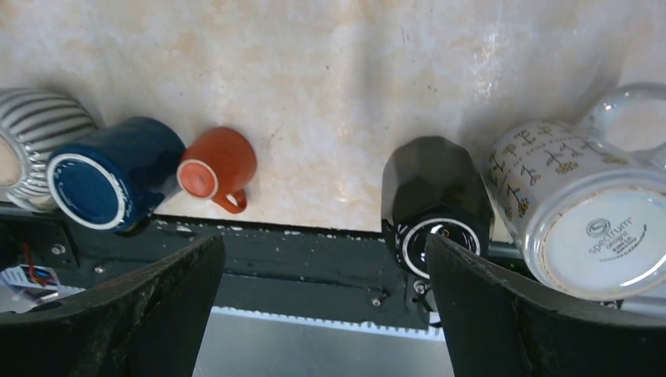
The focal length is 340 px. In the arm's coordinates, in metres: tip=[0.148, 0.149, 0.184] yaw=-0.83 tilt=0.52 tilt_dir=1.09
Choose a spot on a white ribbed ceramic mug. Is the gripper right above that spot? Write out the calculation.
White ribbed ceramic mug: at (45, 119)
Spot straight below the gripper: (364, 143)
Gap right in the image ≈ -0.278 m
Gap up in the image ≈ 0.020 m
Image right, in the arm's axes = (cos(yaw), sin(yaw)) = (cos(-0.83), sin(-0.83)) = (0.675, -0.738)
Image up, in the arm's axes = (-sin(yaw), cos(yaw)) = (0.738, 0.675)
Move = gap right · image right + gap up · image up = -0.278 · (0.675, -0.738) + 0.020 · (0.738, 0.675) = (-0.173, 0.219) m
New position = tip + move = (0.148, 0.149) + (-0.173, 0.219) = (-0.025, 0.368) m
Distance to move = √((-0.173)² + 0.219²) = 0.279 m
Lined up (within 0.02 m)? 0.279 ≥ 0.02, so no
